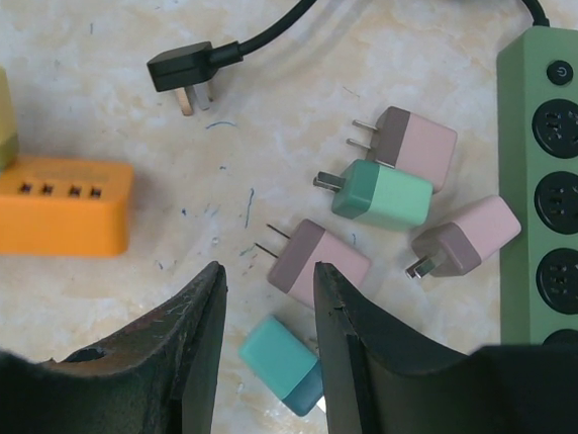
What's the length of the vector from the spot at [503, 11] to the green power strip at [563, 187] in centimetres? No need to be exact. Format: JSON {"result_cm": 14}
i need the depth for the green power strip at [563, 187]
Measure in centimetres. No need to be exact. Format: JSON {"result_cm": 25}
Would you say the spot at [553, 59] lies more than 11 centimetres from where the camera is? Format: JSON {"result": true}
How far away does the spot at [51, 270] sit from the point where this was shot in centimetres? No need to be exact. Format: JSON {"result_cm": 25}
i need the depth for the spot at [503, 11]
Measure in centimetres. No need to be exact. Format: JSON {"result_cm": 30}
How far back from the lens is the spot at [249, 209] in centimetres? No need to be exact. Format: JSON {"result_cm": 26}
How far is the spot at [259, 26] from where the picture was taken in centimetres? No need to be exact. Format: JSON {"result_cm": 28}
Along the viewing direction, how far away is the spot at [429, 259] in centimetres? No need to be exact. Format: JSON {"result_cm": 24}
